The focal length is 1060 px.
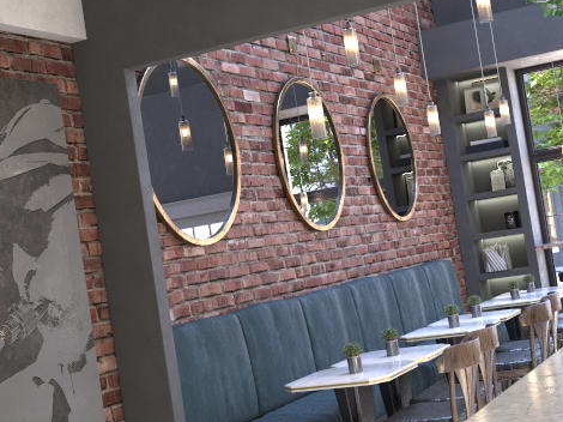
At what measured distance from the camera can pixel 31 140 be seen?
515 cm

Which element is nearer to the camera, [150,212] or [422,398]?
[150,212]

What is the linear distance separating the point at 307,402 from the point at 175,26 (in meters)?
2.60

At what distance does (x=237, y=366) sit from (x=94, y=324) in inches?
44.6

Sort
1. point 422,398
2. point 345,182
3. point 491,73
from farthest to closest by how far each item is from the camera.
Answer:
point 491,73 > point 345,182 > point 422,398

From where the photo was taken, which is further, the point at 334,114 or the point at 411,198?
the point at 411,198

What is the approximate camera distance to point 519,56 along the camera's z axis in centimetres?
1052

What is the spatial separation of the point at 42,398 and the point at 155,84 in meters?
2.10

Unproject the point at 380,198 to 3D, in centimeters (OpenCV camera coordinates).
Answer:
(87, -11, 929)

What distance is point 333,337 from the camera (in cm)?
753

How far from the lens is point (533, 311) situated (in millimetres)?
6919

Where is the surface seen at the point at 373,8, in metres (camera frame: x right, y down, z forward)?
(0.43, -0.94, 4.90)

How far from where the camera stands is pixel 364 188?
9.04 m

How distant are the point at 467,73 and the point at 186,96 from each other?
17.1ft

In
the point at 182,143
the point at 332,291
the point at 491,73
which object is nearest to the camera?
the point at 182,143

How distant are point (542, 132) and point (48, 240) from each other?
727cm

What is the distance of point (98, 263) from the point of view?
219 inches

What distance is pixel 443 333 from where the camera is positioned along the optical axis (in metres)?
7.06

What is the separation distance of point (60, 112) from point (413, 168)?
538 cm

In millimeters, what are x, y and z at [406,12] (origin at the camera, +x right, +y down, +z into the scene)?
(1290, -2044, 10851)

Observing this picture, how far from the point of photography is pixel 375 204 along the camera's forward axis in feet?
30.3

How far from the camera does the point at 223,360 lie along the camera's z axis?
20.2 ft

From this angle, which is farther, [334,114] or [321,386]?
[334,114]
